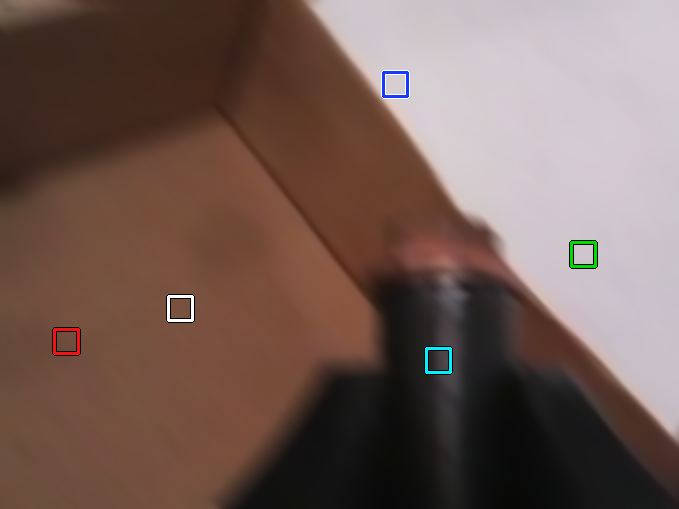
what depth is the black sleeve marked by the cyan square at 11 centimeters
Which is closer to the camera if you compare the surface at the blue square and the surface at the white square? The surface at the white square
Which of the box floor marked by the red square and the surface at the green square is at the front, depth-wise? The box floor marked by the red square
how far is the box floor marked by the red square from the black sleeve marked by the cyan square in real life 13 centimeters
